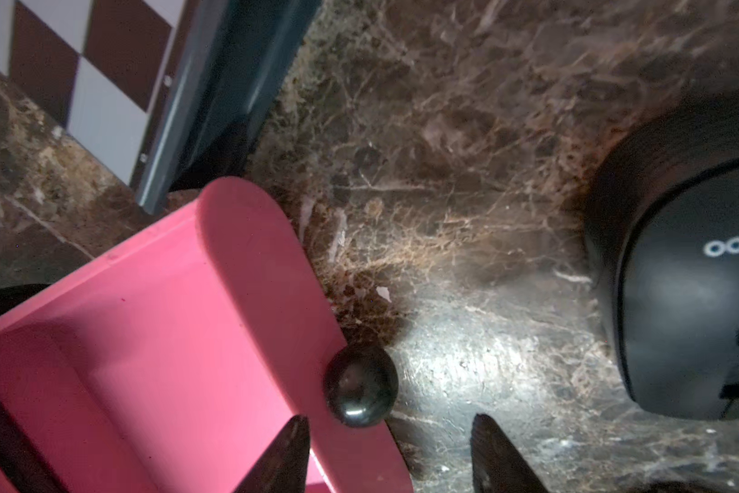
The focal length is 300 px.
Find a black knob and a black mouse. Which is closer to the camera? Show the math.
Black knob: pixel (362, 385), depth ≈ 11.6 cm
Black mouse: pixel (718, 304), depth ≈ 8.0 cm
Comparison: 8.0 < 11.6
Closer: black mouse
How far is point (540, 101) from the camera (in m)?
0.101
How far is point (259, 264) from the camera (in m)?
0.113
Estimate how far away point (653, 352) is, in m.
0.092
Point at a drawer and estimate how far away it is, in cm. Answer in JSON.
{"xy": [155, 352], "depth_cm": 17.3}
